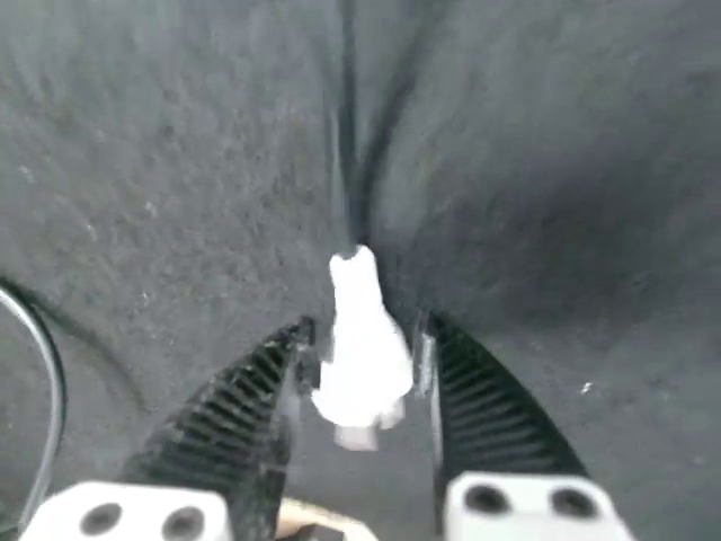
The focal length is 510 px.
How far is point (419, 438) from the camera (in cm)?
15.1
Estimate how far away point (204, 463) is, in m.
0.085
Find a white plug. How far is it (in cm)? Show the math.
Pixel: (366, 378)
Edges: (331, 344), (409, 354)
Size in pixels = √((409 − 331)² + (354 − 344)²) = 79 px
Actual size ≈ 1.8 cm
Depth = focal length × actual size / size in pixels = 510 × 1.8 / 79 = 11.6 cm
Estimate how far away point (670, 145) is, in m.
0.090
